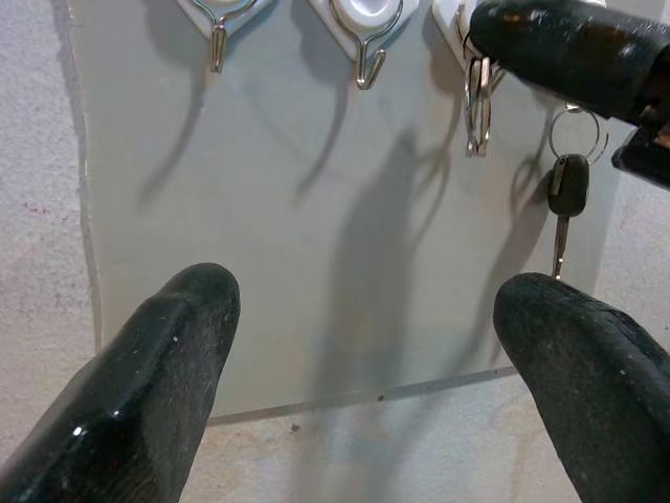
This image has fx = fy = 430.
1. Camera-to-dark-headed key at (570, 190) range? Use millimetres.
Roughly 237 millimetres from the viewpoint.
2. Which one is more in the foreground, the surface at (210, 327) or the surface at (517, 399)?
The surface at (210, 327), I think.
3. Compute the depth of the surface at (551, 345) in camera coordinates. Use millimetres.
Looks like 81 millimetres.
4. Depth to the surface at (329, 110), please. Use millimetres.
Approximately 198 millimetres.
5. Q: distance between the dark-headed key at (570, 190) and the surface at (517, 399)? Use millimetres.
About 156 millimetres, straight-line.
6. Is the surface at (295, 270) less than 100 millimetres away from where the picture was taken? (yes/no)
no
